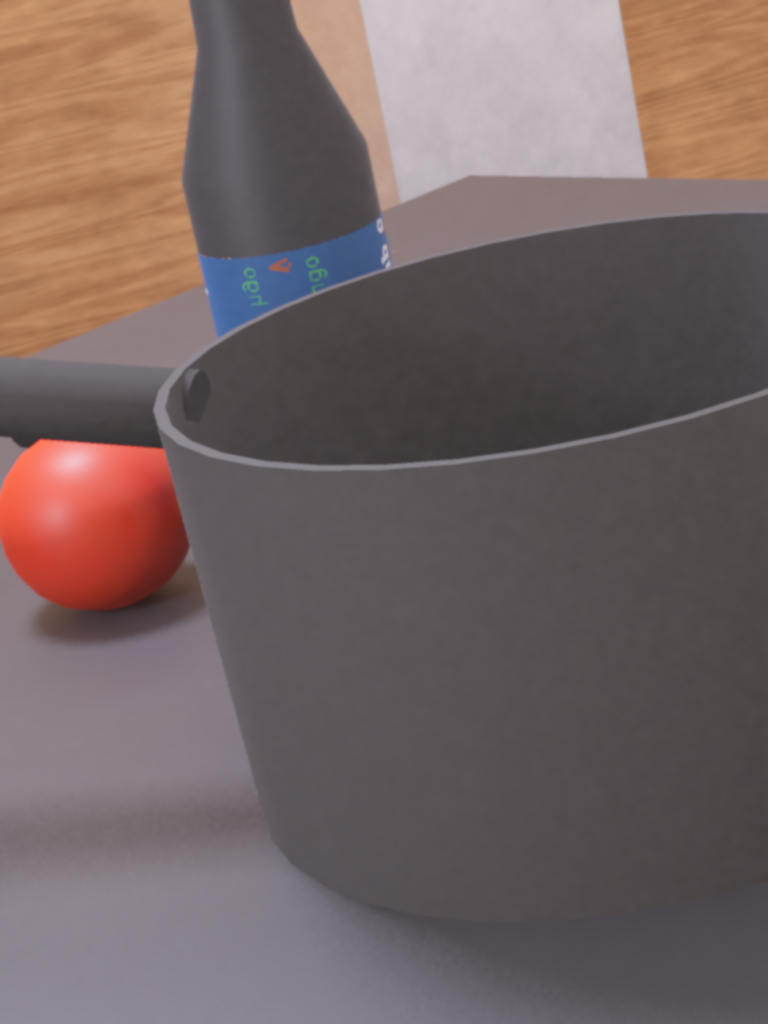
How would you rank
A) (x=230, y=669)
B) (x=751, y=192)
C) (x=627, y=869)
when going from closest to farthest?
(x=627, y=869) < (x=230, y=669) < (x=751, y=192)

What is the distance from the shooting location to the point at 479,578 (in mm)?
534

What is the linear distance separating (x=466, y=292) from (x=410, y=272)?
0.060 feet

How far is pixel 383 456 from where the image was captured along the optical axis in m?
0.71

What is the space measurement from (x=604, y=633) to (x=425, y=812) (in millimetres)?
65

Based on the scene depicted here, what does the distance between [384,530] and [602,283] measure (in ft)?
0.64

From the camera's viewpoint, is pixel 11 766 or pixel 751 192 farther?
pixel 751 192

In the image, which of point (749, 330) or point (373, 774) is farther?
point (749, 330)

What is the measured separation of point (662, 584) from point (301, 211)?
253 millimetres

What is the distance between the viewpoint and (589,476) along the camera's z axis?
52.3 cm

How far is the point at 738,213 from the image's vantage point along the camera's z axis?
0.68m

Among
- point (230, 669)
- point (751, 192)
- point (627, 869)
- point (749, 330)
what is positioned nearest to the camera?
point (627, 869)

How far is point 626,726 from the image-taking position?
54.4 centimetres

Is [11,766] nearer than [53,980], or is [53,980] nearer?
[53,980]

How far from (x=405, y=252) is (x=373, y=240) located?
455 mm

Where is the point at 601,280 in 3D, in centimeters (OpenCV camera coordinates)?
(6.3, -6.7, 70.7)

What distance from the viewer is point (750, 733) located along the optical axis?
54.9cm

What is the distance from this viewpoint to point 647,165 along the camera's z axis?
3426mm

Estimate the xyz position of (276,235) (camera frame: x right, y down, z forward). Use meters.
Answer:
(-0.033, -0.085, 0.747)

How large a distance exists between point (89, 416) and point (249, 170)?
0.13 m

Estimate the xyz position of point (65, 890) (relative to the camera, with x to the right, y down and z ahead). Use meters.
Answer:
(-0.082, 0.098, 0.630)

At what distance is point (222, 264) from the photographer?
75.8 centimetres

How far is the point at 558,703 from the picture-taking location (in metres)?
0.54
